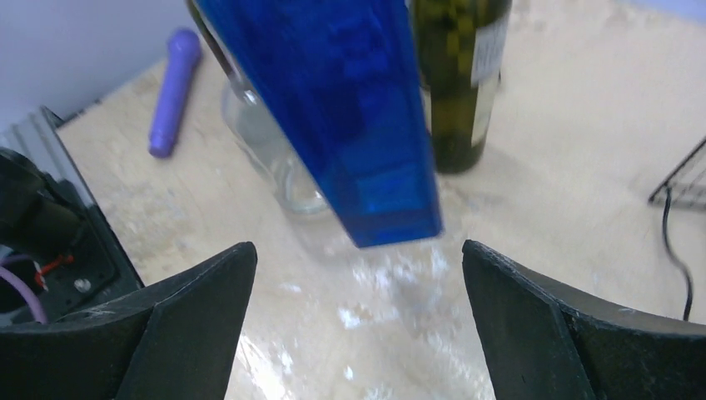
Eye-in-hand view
Work out how far the dark green wine bottle seen at column 463, row 75 is from the camera's viewpoint. Measure in millimetres. Digits only. 279
please estimate depth for pixel column 256, row 62
Measure in millimetres. Digits only. 116
Between pixel column 395, row 142 and pixel column 219, row 213, what's closest to the camera? pixel column 395, row 142
